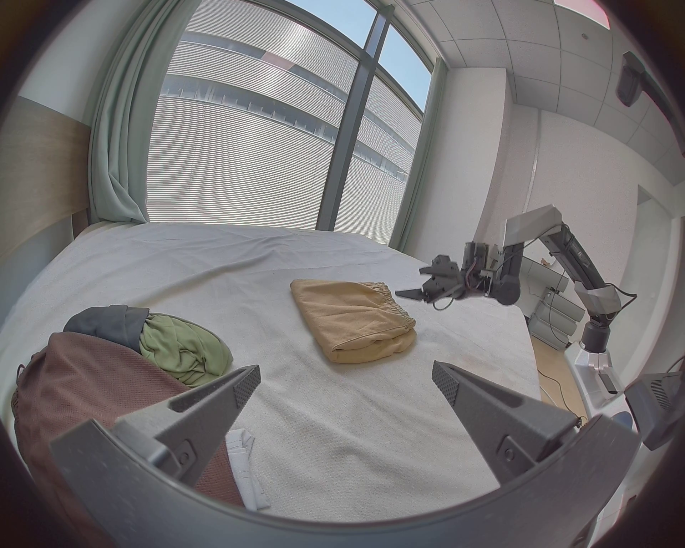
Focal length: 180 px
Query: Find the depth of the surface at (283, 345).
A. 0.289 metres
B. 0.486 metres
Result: A. 0.289 metres
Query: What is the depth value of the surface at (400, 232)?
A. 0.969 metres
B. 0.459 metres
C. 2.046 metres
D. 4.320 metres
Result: C. 2.046 metres
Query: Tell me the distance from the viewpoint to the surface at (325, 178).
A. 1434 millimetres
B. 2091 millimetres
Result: A. 1434 millimetres
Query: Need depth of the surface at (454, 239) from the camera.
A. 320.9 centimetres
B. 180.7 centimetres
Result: B. 180.7 centimetres
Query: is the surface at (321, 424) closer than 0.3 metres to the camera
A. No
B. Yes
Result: B. Yes
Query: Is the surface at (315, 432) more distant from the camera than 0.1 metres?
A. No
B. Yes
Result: B. Yes
